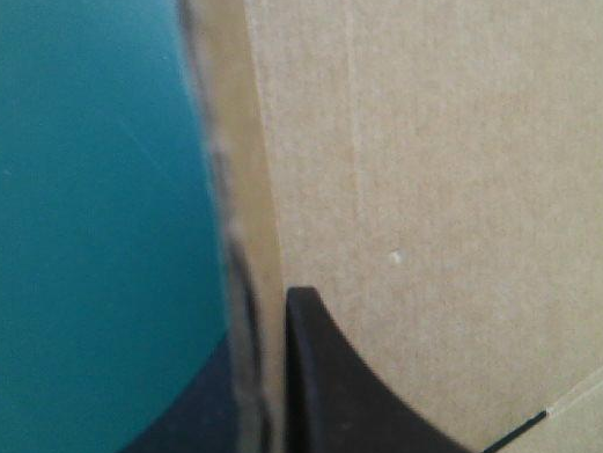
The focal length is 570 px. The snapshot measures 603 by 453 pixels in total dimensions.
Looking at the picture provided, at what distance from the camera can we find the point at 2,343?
29.6cm

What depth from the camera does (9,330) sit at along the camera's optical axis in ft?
0.97

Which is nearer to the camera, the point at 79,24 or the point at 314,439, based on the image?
the point at 314,439

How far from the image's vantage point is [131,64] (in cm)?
27.5

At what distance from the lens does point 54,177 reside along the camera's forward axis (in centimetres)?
28.3

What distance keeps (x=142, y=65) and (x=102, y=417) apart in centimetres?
18.1

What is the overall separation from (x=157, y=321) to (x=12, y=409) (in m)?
0.09

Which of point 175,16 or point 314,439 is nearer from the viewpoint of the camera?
point 314,439

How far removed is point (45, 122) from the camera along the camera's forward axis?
27.9 cm

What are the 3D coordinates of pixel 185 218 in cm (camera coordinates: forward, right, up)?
(28.4, -5.8, 0.4)

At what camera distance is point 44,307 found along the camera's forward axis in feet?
0.96

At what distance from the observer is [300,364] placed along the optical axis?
8.9cm

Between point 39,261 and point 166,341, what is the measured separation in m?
0.08

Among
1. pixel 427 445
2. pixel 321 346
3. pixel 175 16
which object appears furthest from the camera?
pixel 175 16

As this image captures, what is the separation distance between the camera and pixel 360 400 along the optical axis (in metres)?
0.08

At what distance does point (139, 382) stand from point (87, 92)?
149 millimetres

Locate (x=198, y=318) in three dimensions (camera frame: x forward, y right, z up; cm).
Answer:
(29.1, -5.2, -4.6)

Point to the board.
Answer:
(465, 162)
